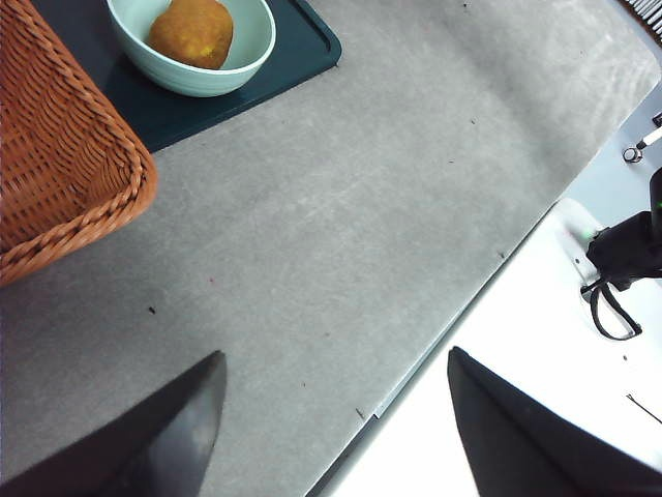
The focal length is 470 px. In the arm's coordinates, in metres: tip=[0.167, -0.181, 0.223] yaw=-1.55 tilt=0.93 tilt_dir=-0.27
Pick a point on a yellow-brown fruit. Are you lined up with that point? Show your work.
Yellow-brown fruit: at (191, 31)
Where the gripper would land if it went straight down: (221, 454)
Offset right in the image ≈ -0.064 m
Offset up in the image ≈ 0.276 m
Image right, in the arm's axes = (cos(yaw), sin(yaw)) = (cos(-1.55), sin(-1.55)) = (0.021, -1.000)
Image up, in the arm's axes = (-sin(yaw), cos(yaw)) = (1.000, 0.021)
Move = offset right × image right + offset up × image up = -0.064 × (0.021, -1.000) + 0.276 × (1.000, 0.021) = (0.275, 0.070) m
Target = tip + move = (0.167, -0.181) + (0.275, 0.070) = (0.442, -0.111) m
Distance to move = √(0.275² + 0.070²) = 0.284 m
Lined up (within 0.02 m)? 0.284 ≥ 0.02, so no
